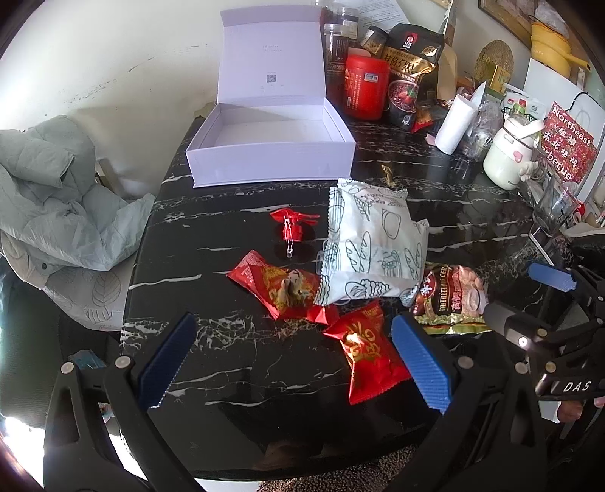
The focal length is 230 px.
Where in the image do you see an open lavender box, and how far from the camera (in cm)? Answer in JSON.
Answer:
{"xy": [272, 151], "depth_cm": 27.4}

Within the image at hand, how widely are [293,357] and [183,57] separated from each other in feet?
2.431

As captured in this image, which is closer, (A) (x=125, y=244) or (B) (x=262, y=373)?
(B) (x=262, y=373)

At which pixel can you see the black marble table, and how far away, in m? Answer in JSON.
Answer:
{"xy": [227, 363], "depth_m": 0.165}

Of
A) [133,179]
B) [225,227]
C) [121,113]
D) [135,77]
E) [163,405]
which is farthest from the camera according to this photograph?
[133,179]

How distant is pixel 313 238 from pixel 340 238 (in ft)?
0.254

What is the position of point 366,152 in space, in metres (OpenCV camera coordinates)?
(0.125, -0.157, 0.373)

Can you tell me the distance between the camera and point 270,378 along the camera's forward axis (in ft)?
0.523

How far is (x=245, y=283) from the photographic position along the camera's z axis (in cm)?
20.6

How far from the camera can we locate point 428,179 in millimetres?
332

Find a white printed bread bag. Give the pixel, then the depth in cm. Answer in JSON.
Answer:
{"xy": [372, 242], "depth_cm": 16.5}

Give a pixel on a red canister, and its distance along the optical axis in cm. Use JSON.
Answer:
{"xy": [365, 87], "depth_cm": 40.6}

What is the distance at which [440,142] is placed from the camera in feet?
1.316

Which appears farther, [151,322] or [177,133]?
[177,133]

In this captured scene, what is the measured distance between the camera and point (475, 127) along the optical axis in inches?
13.43

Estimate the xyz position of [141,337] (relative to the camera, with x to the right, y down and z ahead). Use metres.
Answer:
(-0.146, 0.090, 0.171)

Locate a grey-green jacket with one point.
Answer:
[56,204]

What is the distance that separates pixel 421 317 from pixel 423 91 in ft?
1.974

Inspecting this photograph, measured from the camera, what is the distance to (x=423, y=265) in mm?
173

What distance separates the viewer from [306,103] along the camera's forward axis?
0.420 m

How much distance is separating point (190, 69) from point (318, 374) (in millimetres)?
748

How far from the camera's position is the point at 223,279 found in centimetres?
21.6
